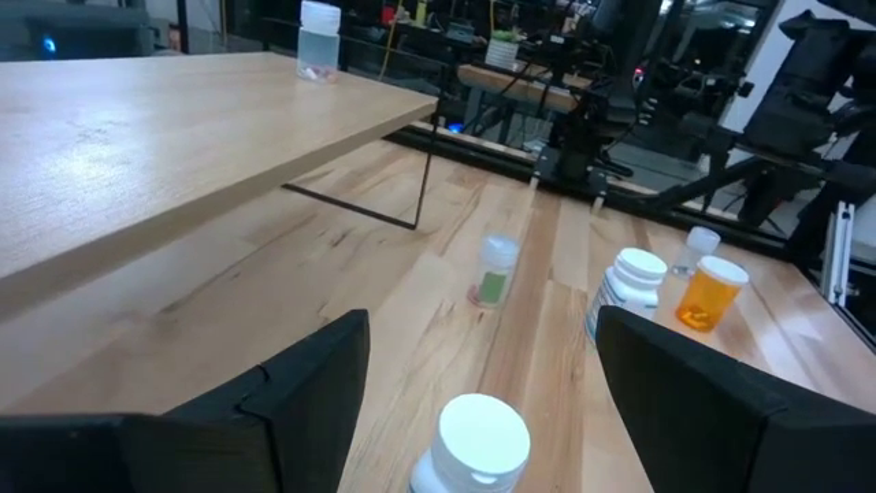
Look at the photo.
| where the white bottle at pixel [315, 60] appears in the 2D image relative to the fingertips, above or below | Above. |
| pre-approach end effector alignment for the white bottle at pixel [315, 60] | Left: 4.8 inches and up: 3.2 inches. |
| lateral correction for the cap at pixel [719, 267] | Right: 10.2 inches. |
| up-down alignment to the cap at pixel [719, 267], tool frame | Down: 4.2 inches. |
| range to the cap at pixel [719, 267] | 17.0 inches. |
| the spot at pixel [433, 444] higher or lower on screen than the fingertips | Lower. |
